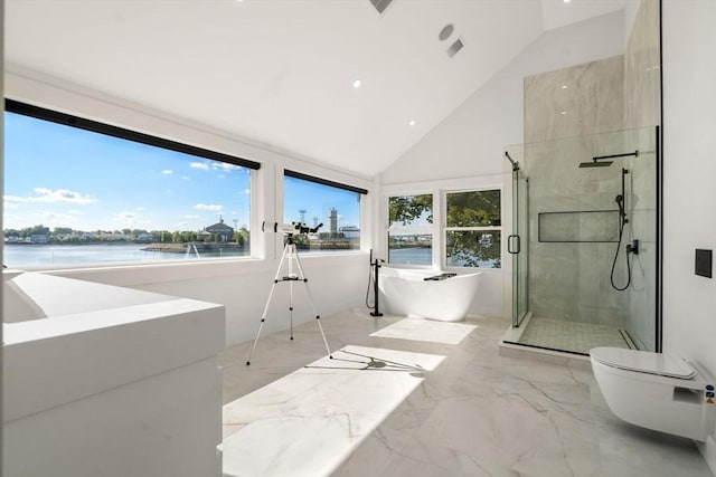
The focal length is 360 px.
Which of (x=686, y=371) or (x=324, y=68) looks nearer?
(x=686, y=371)

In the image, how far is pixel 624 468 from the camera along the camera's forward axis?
1.58 meters

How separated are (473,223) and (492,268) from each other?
640 millimetres

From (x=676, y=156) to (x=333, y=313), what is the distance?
3620 mm

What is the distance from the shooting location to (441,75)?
13.1ft

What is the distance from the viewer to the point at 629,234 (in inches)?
129

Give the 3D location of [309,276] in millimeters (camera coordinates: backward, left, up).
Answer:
(-4199, 572, -447)

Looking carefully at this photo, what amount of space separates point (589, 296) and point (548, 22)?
3.16 meters

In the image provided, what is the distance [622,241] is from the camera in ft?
11.2

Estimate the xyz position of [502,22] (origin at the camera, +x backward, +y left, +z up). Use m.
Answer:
(-3.76, -1.53, 2.27)

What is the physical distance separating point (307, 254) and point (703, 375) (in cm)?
360

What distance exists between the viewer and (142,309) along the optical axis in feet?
3.22

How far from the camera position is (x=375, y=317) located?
447 cm

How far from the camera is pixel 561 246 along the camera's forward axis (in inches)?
153

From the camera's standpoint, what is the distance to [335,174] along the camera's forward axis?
184 inches

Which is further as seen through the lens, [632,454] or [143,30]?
[143,30]

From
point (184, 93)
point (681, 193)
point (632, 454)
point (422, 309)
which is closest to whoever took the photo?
point (632, 454)

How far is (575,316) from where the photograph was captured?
3.79 meters

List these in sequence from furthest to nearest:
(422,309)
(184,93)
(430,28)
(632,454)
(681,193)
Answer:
(422,309), (430,28), (184,93), (681,193), (632,454)

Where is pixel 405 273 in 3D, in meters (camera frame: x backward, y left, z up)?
(-4.89, -0.65, -0.48)

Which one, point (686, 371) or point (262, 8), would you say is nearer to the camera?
point (686, 371)

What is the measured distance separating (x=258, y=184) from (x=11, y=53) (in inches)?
78.0

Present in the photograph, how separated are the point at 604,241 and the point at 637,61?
1.67 meters
